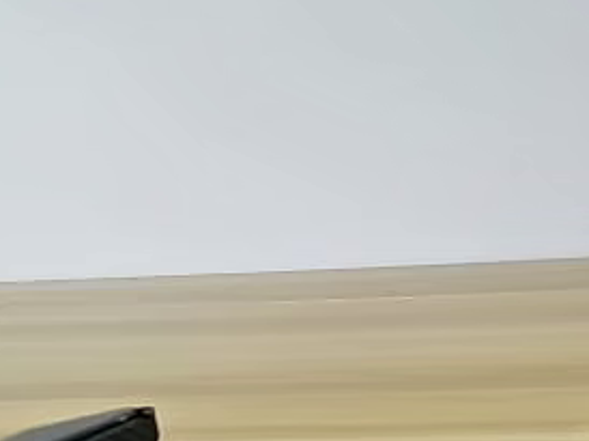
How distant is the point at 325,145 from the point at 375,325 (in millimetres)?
201

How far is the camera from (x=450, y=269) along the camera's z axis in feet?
1.89

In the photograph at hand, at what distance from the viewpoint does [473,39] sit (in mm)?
564

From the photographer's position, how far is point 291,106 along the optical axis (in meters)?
0.59

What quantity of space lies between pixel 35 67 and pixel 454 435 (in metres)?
0.50

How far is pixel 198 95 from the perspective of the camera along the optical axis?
23.69 inches

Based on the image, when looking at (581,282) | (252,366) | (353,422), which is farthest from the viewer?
(581,282)

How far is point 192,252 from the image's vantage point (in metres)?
0.63

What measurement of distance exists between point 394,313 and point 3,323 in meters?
0.33

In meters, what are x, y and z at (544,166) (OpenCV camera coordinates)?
(0.219, -0.047, 0.570)

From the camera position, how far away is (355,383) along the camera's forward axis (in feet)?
1.13

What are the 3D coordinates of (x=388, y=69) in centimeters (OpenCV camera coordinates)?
(8.0, -12.4, 57.6)

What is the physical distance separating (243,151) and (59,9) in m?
0.18

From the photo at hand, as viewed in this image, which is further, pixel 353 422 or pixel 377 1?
pixel 377 1

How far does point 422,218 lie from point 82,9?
0.33 metres

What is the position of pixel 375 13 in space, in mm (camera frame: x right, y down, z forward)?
(68, -165, 572)

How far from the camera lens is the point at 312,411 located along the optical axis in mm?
314

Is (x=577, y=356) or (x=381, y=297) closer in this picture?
(x=577, y=356)

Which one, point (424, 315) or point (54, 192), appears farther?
point (54, 192)

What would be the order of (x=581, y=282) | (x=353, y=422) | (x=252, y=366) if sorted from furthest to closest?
(x=581, y=282), (x=252, y=366), (x=353, y=422)

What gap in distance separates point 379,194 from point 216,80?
0.551 ft

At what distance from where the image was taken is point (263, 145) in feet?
1.97

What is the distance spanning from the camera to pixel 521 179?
22.59 inches
